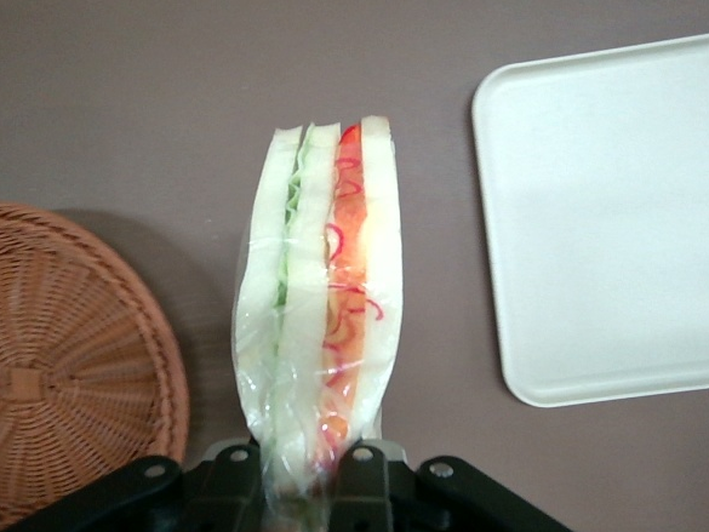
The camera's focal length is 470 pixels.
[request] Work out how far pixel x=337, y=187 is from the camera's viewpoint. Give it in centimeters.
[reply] 16 centimeters
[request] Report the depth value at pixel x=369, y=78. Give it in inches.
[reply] 15 inches
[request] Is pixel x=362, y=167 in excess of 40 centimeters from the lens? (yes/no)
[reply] no
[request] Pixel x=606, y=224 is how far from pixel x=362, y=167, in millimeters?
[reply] 279 millimeters
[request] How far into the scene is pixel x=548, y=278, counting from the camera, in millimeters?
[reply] 372 millimeters
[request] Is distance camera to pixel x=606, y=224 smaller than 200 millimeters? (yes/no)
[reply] no
